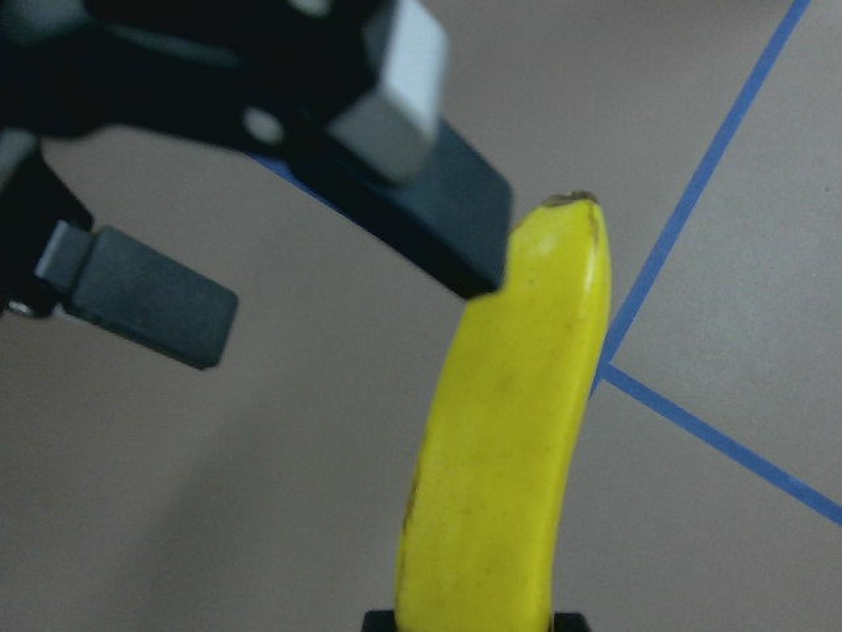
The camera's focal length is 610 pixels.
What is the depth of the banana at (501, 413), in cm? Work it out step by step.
Real size ≈ 3.1 cm
Edges: (433, 401), (578, 428)
Size in pixels = √((578 − 433)² + (428 − 401)²) = 147 px
Depth = focal length × real size ÷ size in pixels = 610 × 3.1 ÷ 147 = 12.9 cm
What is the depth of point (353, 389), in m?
0.35
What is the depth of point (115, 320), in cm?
14.1
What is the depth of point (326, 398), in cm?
34.9
